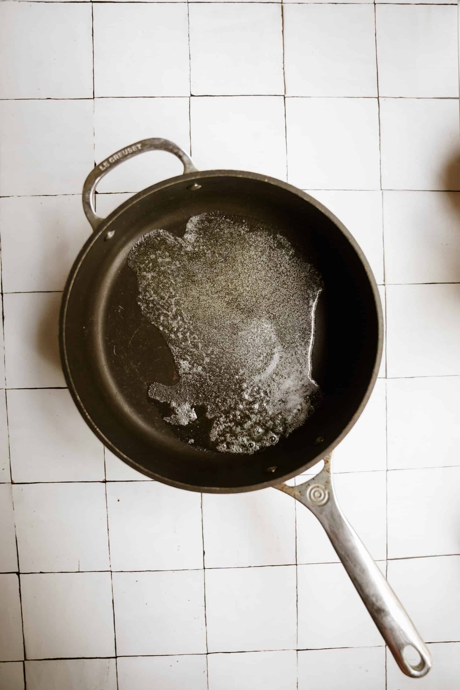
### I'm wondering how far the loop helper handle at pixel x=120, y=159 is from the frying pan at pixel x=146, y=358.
About 18.7 cm.

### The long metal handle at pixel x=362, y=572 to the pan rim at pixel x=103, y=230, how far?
About 35.1 cm.

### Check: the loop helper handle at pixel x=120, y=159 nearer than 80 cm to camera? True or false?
True.

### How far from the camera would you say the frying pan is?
About 48.9 cm.

